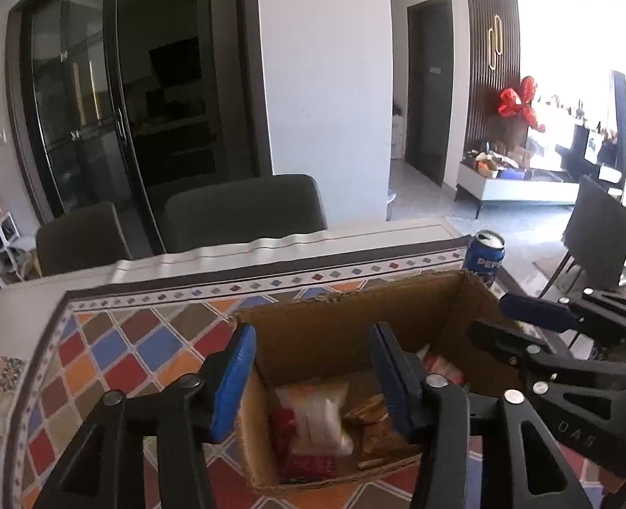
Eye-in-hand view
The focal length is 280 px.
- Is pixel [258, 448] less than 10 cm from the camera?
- no
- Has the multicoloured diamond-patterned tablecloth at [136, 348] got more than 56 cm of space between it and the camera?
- no
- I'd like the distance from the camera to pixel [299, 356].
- 26.9 cm
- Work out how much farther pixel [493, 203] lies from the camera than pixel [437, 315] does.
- 175.2 cm
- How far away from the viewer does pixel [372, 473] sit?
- 11.7 cm
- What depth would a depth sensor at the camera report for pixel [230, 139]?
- 133.1 cm
